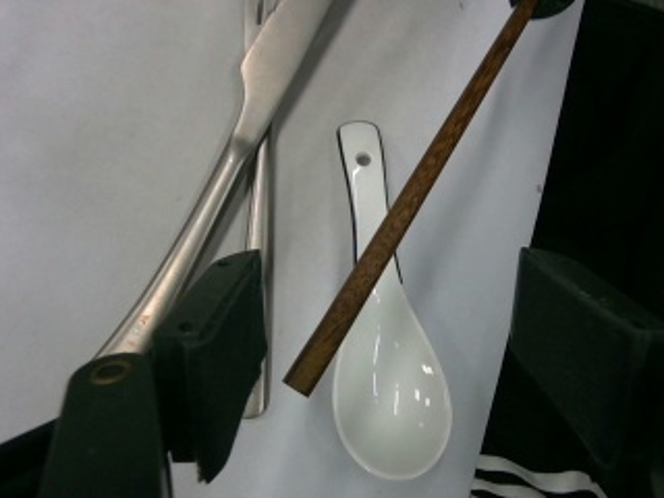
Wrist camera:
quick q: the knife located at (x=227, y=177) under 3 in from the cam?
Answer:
No.
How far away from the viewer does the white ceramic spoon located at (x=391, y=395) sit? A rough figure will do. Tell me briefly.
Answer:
6 in, roughly.
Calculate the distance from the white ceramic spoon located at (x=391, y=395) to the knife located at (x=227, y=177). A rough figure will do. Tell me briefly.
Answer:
Around 4 in, point to point.
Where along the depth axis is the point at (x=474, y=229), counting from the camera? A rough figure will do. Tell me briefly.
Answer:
About 7 in from the camera.
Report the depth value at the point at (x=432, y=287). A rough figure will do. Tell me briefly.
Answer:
It's 7 in away.
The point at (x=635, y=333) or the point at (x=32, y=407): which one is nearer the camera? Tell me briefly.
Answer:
The closer one is the point at (x=635, y=333).
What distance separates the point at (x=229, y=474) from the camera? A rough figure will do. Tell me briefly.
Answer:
It's 7 in away.
